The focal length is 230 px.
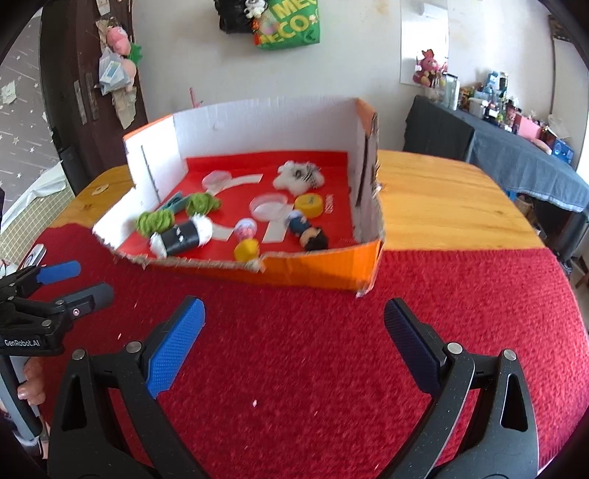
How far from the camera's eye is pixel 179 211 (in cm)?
26.4

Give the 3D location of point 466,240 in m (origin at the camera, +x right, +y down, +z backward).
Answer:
(0.199, 0.007, -0.205)

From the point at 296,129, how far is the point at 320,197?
4.13 inches

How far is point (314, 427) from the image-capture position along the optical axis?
97mm

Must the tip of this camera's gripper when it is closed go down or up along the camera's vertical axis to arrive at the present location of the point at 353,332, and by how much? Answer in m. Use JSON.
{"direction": "down", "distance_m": 0.031}

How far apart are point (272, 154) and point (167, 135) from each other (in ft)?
0.550

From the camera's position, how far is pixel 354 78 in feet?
3.313

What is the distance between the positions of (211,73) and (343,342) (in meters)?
1.529

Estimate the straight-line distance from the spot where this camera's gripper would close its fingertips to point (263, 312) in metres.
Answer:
0.044

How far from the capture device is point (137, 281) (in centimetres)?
18.5

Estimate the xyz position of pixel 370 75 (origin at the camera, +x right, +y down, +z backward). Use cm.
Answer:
(43.0, -87.9, -97.4)

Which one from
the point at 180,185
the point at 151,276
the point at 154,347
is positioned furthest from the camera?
the point at 180,185

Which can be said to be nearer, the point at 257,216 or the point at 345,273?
the point at 345,273

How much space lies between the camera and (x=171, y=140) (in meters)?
0.297

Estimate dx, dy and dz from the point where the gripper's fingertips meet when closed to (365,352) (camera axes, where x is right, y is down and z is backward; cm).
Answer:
(4.7, 4.1, -0.2)

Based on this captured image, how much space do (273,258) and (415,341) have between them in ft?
0.279

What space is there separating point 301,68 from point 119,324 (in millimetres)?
1349

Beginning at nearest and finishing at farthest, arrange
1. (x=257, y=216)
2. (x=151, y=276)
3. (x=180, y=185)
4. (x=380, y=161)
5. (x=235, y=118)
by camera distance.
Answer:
(x=151, y=276) < (x=257, y=216) < (x=235, y=118) < (x=180, y=185) < (x=380, y=161)

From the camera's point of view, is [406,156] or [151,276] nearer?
[151,276]

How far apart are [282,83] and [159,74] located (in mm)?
901

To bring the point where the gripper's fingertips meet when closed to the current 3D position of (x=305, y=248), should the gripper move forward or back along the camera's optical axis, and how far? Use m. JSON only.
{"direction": "forward", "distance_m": 0.045}

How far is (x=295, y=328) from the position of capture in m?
0.150

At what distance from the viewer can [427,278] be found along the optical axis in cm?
17.0

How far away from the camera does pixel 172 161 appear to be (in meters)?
0.308

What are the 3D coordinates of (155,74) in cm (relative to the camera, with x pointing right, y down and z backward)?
(-96.0, -112.1, -107.4)

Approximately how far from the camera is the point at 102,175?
1.523 ft

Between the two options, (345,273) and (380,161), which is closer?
(345,273)
